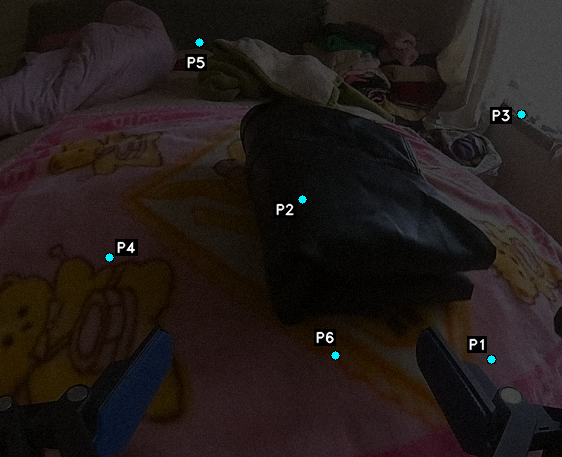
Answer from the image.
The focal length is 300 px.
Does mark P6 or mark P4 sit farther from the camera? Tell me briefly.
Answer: Depth comparison of mark P6 and mark P4: the farther is mark P4.
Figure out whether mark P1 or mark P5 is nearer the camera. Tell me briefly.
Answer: Checking mark P5 against mark P1, the one with less depth is mark P1.
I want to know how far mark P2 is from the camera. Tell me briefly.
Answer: In this image, the depth of mark P2 is roughly 21.5 cm.
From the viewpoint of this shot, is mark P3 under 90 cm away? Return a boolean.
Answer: false
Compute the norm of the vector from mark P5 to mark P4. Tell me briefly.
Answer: As the crow flies, mark P5 to mark P4 is 190.0 cm.
